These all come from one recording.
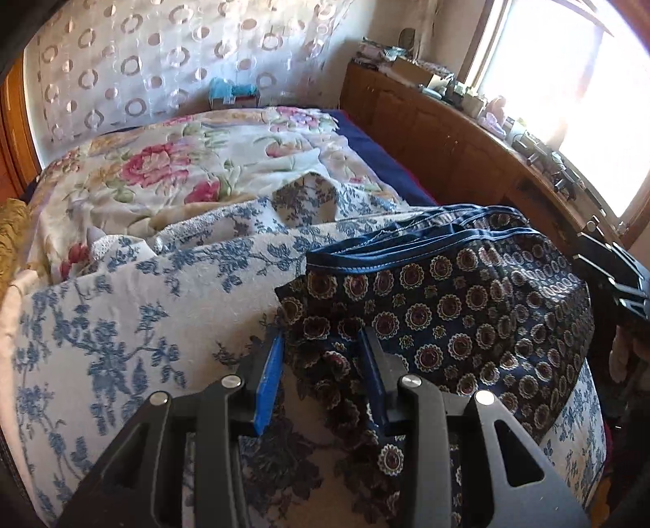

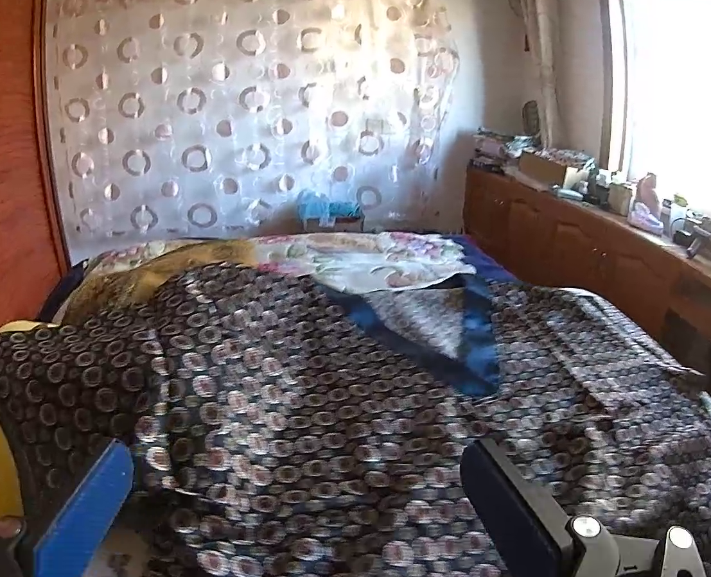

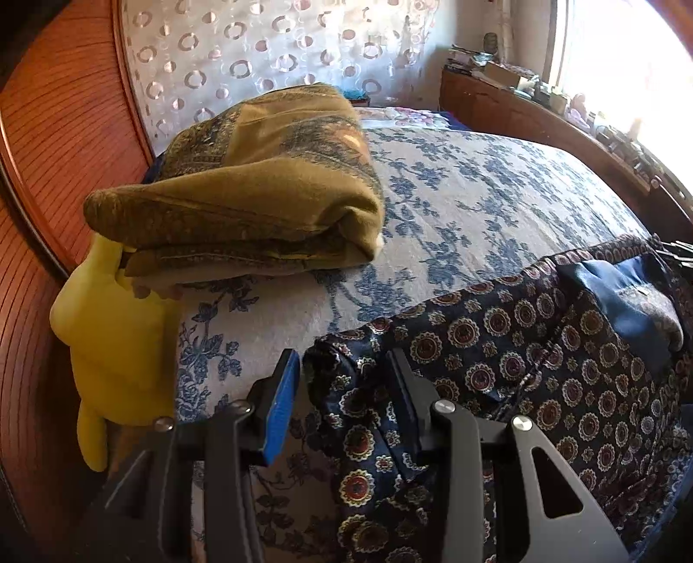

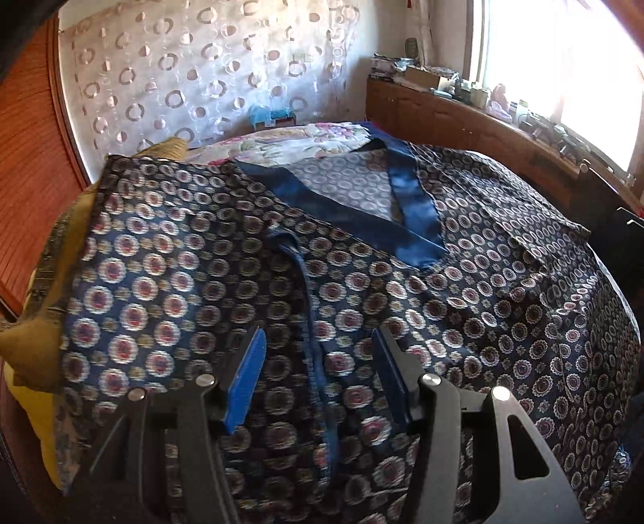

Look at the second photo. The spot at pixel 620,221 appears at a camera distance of one hundred thirty-four centimetres.
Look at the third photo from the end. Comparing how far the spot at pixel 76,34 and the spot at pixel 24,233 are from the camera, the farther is the spot at pixel 76,34.
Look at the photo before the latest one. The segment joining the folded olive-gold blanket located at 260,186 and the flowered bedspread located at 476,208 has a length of eighteen centimetres.
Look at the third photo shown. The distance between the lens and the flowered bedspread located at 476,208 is twenty centimetres.
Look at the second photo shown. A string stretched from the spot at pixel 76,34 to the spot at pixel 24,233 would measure one hundred forty-two centimetres.
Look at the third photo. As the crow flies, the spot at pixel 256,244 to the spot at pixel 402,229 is ten centimetres.
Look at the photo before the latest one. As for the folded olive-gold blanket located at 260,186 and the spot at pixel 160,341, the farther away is the spot at pixel 160,341.
